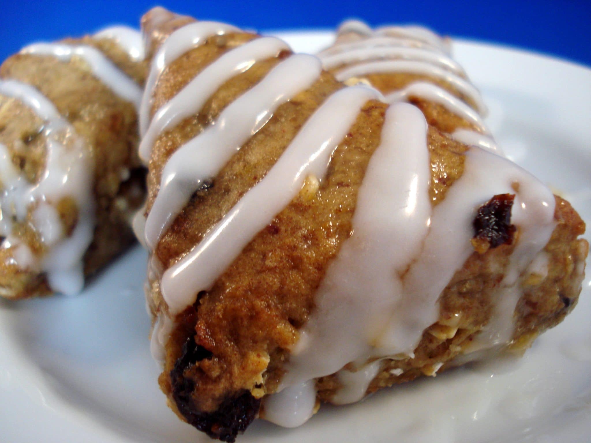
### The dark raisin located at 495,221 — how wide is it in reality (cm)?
0.8 cm

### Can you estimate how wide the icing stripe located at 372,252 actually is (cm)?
1.3 cm

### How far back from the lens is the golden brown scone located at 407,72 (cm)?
20.8 cm

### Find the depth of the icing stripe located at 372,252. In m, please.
0.147 m

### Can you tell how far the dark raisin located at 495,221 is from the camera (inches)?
5.8 in

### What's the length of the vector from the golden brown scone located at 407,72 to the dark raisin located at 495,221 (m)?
0.074 m

